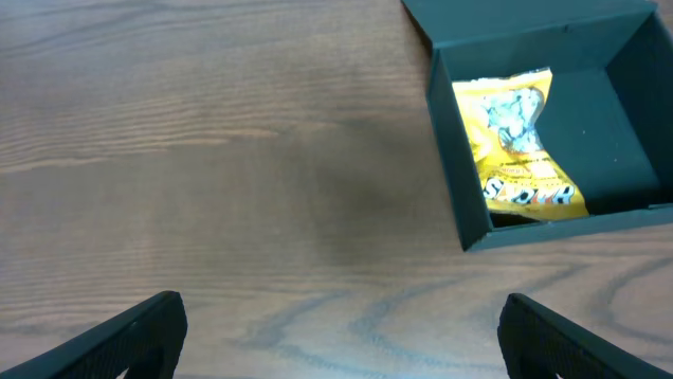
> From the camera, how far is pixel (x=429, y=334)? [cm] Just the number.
30.8
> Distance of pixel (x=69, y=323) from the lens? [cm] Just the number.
35.7
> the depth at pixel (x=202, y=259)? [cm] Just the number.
36.0
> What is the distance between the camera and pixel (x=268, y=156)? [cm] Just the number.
39.1
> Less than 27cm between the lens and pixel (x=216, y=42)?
no
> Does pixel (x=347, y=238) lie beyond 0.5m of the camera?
no
